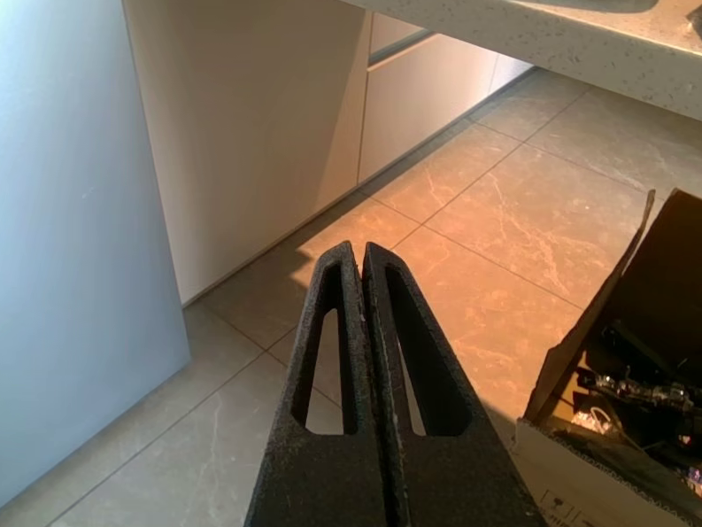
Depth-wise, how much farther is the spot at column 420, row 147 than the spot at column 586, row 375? 2.1 feet
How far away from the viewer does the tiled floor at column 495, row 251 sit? 4.8 feet
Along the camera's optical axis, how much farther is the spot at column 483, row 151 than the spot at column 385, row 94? 1.4 feet
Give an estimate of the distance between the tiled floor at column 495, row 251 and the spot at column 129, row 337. 3.0 feet
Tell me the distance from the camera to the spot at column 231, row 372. 3.8 feet
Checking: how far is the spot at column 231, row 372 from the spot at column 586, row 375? 2.3 feet
